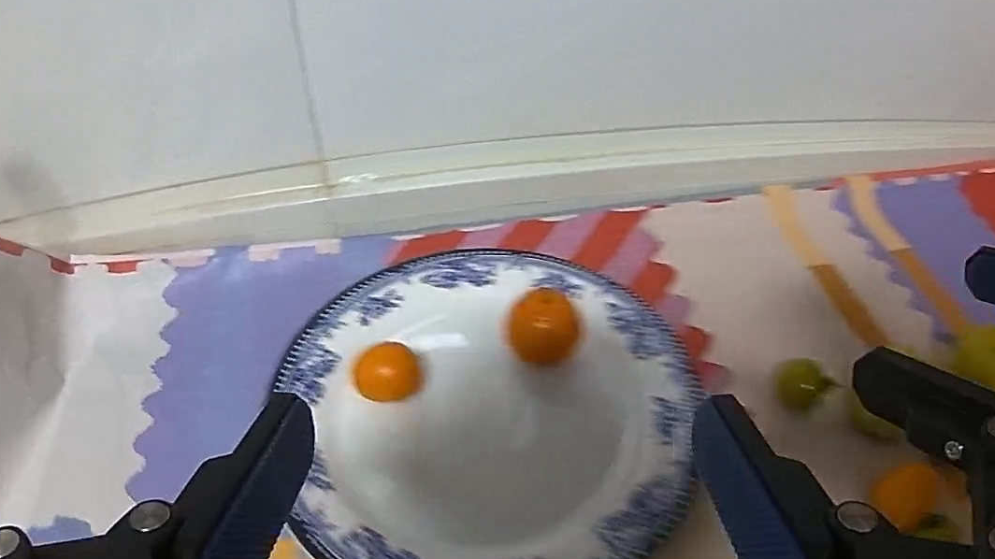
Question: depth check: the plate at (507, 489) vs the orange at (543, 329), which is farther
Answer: orange

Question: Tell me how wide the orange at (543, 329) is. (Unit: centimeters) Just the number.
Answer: 3.8

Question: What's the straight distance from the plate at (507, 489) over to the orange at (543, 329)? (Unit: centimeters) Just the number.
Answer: 8.1

